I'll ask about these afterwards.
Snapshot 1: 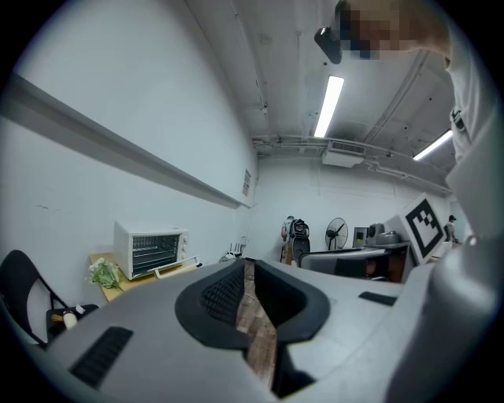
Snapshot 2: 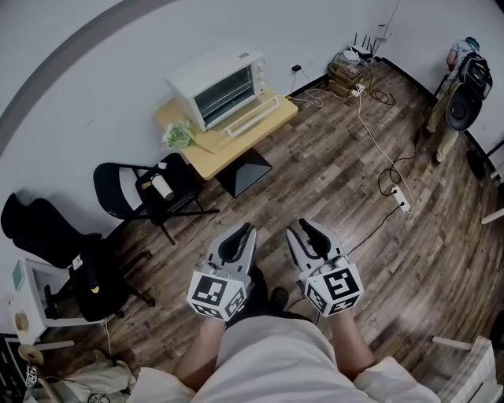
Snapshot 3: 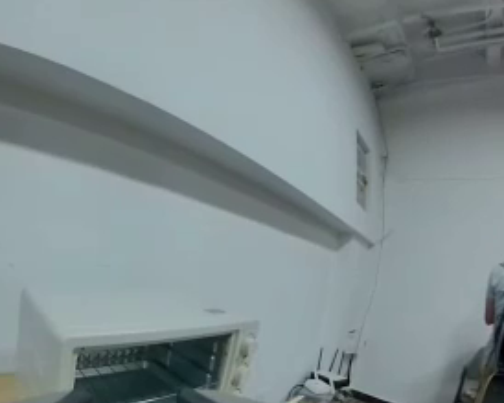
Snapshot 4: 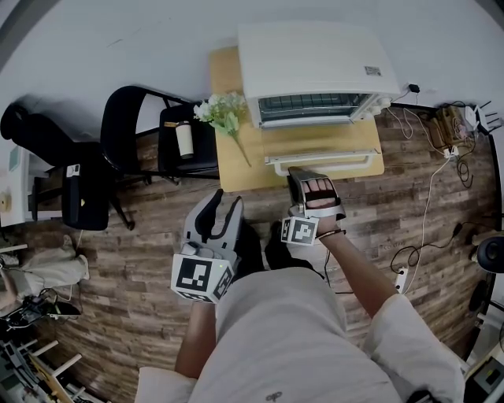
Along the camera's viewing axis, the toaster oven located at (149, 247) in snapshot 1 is 0.7 metres out.
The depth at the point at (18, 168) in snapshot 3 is 0.5 metres.
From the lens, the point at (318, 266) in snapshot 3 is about 2.1 metres away.
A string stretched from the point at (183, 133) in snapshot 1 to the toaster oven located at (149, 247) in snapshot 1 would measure 1.0 metres.
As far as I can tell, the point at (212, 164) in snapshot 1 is 1.4 metres from the camera.
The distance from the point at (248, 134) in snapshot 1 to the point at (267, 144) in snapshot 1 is 0.6 metres.
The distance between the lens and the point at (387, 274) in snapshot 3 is 2.8 metres.
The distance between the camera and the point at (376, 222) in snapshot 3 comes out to 2.8 metres.
